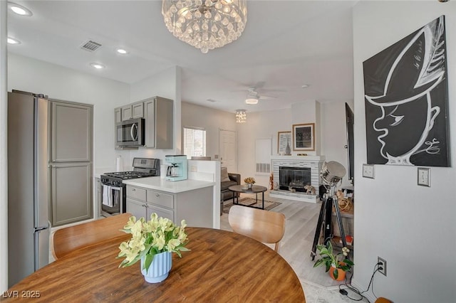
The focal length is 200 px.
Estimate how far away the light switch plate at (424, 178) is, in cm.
134.2
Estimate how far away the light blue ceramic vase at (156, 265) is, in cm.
84.0
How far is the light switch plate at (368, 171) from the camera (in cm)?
177.1
